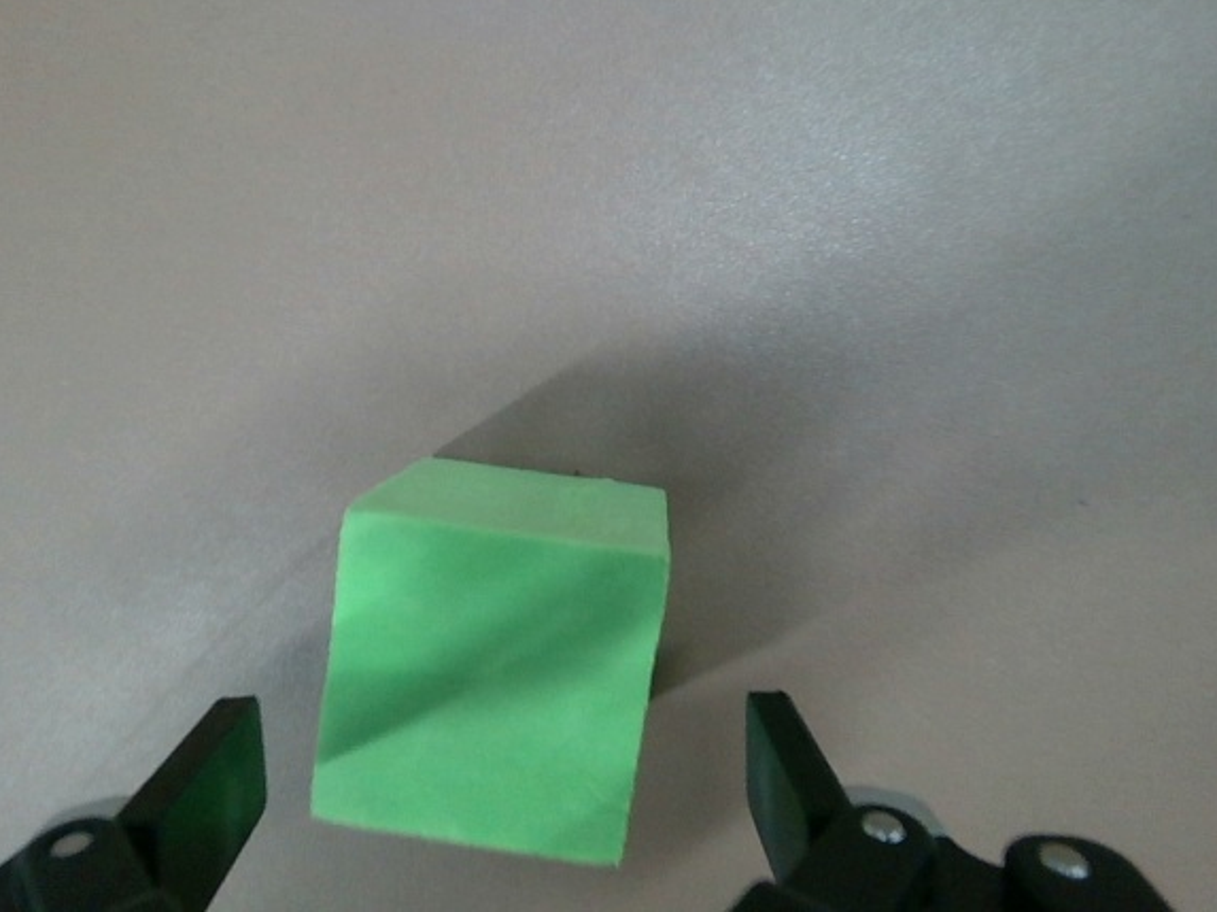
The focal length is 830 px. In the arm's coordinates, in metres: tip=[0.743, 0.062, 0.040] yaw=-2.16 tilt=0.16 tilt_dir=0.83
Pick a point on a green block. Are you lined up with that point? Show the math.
Green block: pixel (491, 660)
Going straight down, the gripper lands at: (507, 704)
Error right in the picture ~ 0.000 m
Error up in the picture ~ 0.014 m
Picture right, in the arm's axes = (cos(yaw), sin(yaw)) = (cos(-2.16), sin(-2.16)) = (-0.556, -0.831)
Picture up, in the arm's axes = (-sin(yaw), cos(yaw)) = (0.831, -0.556)
Move = error right * picture right + error up * picture up = 0.000 * (-0.556, -0.831) + 0.014 * (0.831, -0.556) = (0.012, -0.008) m
Target = tip + move = (0.743, 0.062) + (0.012, -0.008) = (0.755, 0.054) m
Length of the move = sqrt(0.012**2 + (-0.008)**2) = 0.014 m
Lined up (within 0.02 m)? 0.014 < 0.02, so yes
